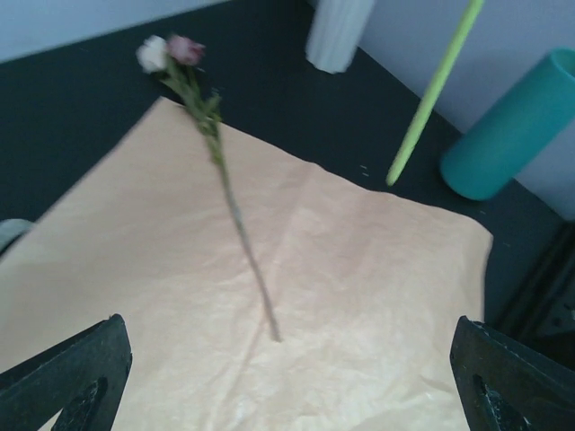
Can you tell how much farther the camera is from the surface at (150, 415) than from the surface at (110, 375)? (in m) 0.241 m.
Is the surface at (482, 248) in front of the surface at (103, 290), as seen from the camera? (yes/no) No.
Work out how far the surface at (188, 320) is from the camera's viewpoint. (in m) 0.374 m.
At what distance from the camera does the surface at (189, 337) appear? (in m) 0.367 m.
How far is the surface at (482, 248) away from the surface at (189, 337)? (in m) 0.401 m.
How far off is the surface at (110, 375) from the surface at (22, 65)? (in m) 0.590 m.
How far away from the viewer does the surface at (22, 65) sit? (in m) 0.496 m.
